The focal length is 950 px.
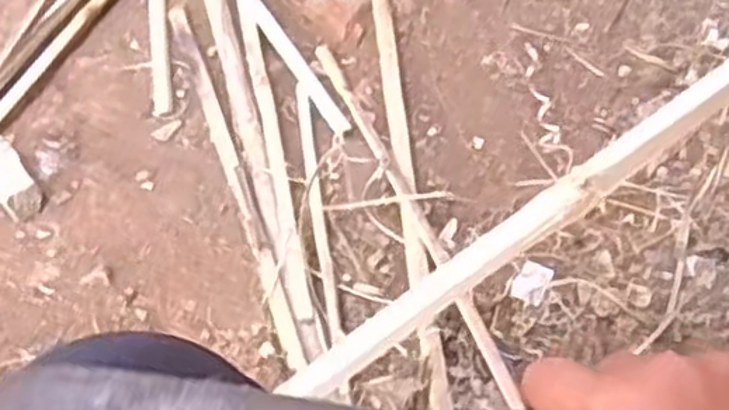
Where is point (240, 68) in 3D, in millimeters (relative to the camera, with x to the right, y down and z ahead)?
(-152, -168, 1168)

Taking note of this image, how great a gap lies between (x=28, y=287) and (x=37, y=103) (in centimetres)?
27.2

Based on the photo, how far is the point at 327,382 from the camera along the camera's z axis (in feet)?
1.261

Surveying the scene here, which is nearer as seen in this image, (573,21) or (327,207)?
(327,207)

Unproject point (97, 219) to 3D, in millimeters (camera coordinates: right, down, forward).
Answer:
(-294, 16, 1043)

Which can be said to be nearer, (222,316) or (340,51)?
(222,316)

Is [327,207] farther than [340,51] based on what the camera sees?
No

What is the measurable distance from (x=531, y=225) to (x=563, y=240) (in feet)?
2.051

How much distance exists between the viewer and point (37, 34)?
123.0 centimetres

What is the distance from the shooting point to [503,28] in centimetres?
123.4

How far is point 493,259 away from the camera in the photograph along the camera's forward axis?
0.392 meters

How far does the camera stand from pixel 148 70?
3.909 feet

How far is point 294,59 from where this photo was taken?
46.21 inches

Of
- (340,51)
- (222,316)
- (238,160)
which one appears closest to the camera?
(222,316)

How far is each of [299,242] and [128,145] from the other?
26.0cm

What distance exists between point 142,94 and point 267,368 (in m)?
0.418

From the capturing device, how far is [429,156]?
108.8 centimetres

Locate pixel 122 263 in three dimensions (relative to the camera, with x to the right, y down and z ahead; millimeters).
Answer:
(-257, 62, 1006)

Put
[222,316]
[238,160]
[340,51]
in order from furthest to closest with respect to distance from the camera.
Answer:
1. [340,51]
2. [238,160]
3. [222,316]

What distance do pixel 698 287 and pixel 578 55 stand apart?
366 mm

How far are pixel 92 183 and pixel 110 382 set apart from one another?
0.726m

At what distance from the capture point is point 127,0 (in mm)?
1277

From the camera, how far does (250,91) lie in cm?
113.9
